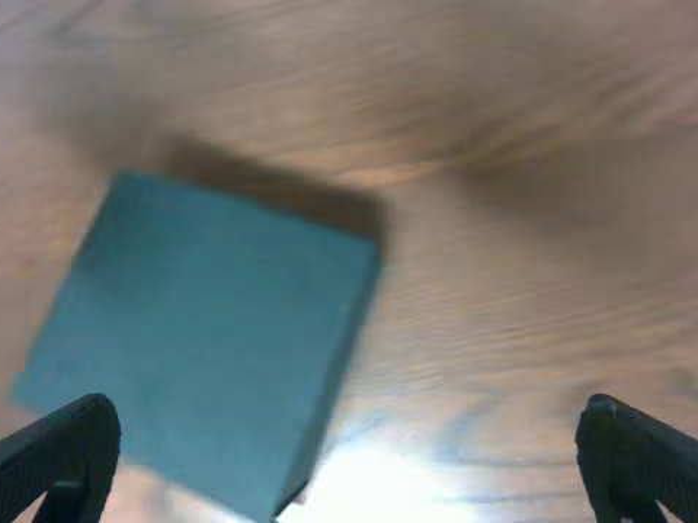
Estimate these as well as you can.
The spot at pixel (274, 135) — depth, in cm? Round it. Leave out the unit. 43
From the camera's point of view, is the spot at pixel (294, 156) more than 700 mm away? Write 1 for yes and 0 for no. 0
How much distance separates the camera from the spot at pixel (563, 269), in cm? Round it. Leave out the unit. 37
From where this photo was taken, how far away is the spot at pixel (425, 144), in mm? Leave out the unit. 403
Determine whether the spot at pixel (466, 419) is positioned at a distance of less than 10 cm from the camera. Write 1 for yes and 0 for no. 0
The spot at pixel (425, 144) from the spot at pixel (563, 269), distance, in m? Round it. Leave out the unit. 0.15
